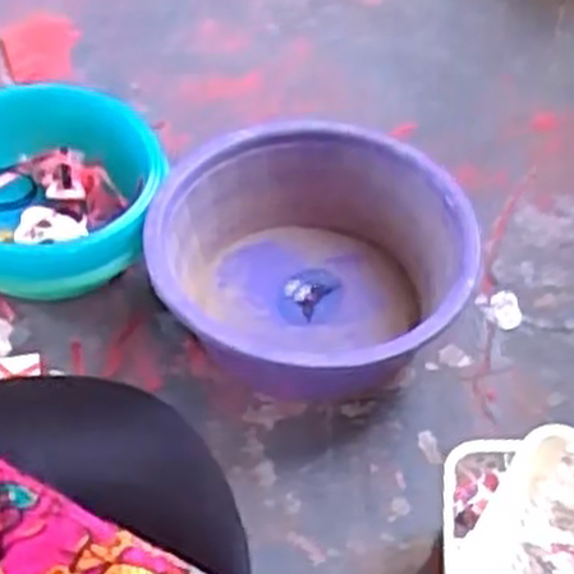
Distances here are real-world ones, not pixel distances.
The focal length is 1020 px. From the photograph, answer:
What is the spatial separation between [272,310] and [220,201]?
4.62 inches

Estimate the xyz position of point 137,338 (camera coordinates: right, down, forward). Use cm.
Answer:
(-14.5, 5.0, 98.6)

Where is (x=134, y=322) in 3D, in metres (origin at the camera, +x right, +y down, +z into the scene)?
(-0.148, 0.036, 0.993)

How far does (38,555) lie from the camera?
0.780 ft

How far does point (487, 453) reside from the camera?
785 mm

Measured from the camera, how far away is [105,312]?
3.374 feet

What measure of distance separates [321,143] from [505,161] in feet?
0.765

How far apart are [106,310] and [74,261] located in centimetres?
12.0

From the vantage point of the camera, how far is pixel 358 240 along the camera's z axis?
1.034m

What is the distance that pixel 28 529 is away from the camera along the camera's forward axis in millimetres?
244

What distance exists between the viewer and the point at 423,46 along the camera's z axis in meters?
1.244

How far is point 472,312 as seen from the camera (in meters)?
1.005

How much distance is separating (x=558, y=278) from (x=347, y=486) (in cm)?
33.8

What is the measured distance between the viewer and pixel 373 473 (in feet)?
2.882

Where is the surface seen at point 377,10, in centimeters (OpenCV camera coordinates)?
(11.5, -34.6, 132.8)

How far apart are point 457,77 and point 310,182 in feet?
1.088

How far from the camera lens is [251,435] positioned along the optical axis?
2.972 ft

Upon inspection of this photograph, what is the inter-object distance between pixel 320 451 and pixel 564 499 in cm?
23.3
